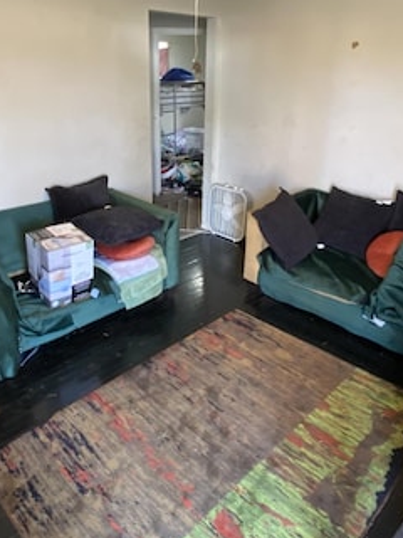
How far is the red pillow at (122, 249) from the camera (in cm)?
273.2
